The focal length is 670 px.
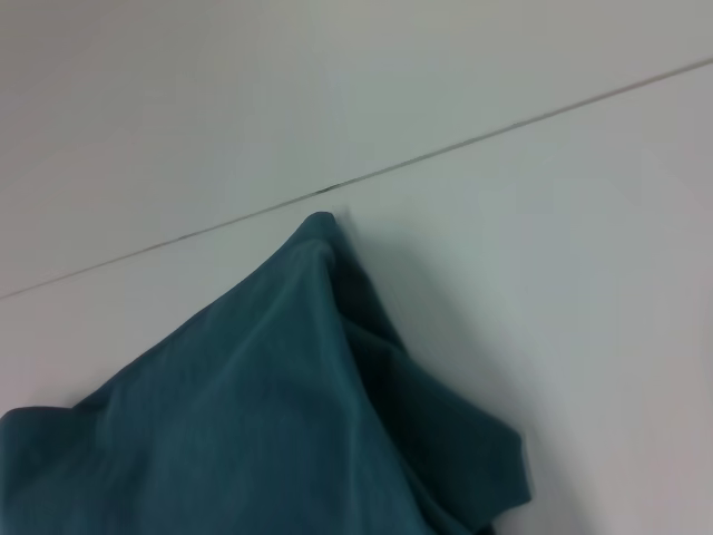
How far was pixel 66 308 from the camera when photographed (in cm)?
47.8

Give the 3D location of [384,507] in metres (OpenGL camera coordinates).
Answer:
(0.008, -0.088, -0.250)

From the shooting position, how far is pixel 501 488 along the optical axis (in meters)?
0.28

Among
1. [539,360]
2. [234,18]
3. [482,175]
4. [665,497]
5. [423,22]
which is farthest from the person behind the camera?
[234,18]

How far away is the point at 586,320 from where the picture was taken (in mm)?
288

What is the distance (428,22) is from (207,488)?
287 mm

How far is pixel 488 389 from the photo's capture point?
11.74 inches

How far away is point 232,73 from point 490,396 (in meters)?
0.31

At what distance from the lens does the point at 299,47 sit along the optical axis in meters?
0.46

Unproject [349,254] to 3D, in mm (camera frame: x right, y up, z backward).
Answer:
(-8, 8, -368)

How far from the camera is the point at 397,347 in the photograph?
33.0cm

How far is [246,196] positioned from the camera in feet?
1.41

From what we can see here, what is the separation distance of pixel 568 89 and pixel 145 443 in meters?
0.28

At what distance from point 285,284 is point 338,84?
146mm

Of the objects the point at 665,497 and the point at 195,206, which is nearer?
the point at 665,497

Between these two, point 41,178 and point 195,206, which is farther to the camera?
point 41,178

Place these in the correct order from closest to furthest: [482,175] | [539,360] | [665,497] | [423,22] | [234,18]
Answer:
[665,497]
[539,360]
[482,175]
[423,22]
[234,18]

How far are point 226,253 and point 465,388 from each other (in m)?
0.18

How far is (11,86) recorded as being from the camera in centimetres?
66.3

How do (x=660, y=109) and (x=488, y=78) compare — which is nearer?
(x=660, y=109)

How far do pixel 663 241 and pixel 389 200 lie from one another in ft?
0.47

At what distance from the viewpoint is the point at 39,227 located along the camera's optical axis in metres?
0.54

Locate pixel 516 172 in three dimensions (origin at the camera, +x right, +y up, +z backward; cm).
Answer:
(7.6, 4.8, -33.5)
